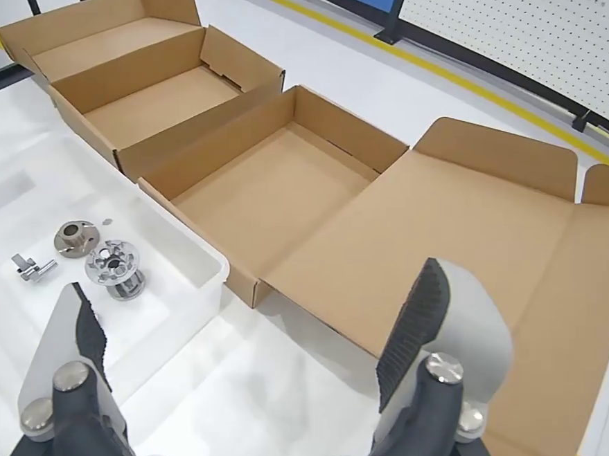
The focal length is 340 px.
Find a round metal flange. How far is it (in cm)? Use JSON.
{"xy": [76, 240], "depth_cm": 41.6}
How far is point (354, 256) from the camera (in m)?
0.343
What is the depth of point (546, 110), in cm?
140.4
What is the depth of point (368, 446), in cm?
32.7
